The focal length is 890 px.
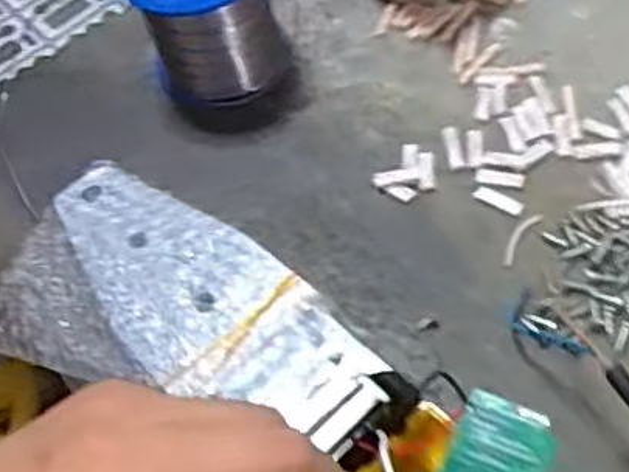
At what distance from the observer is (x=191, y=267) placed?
360mm

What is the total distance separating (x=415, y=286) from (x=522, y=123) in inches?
3.83

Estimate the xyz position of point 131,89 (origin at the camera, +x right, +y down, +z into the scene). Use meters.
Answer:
(-0.085, -0.070, 0.439)

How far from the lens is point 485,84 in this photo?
1.365ft

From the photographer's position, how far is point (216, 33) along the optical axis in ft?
1.30

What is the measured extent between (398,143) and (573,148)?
8.0 cm

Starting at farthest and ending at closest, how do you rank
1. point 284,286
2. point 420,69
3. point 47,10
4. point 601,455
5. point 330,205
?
point 47,10, point 420,69, point 330,205, point 284,286, point 601,455

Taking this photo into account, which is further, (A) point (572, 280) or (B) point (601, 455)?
(A) point (572, 280)

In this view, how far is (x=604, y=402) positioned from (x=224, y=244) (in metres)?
0.16

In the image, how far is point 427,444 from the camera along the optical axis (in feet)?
1.02

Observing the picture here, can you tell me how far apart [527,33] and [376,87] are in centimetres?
8.2

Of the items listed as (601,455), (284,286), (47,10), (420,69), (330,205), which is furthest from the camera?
(47,10)

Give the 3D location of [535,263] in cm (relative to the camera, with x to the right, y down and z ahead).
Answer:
(9.2, 1.1, 36.1)

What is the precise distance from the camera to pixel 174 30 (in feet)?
1.30

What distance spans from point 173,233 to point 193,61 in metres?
0.09

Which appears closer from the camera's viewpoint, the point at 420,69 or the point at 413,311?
the point at 413,311

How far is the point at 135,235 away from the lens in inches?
14.77

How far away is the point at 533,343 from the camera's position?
1.127 ft

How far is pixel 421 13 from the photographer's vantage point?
0.43 meters

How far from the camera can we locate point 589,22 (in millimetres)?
438

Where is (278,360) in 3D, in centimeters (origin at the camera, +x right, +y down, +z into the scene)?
(-1.2, 4.5, 32.2)

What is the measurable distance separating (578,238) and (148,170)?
0.19 m

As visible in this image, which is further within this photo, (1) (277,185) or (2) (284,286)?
(1) (277,185)
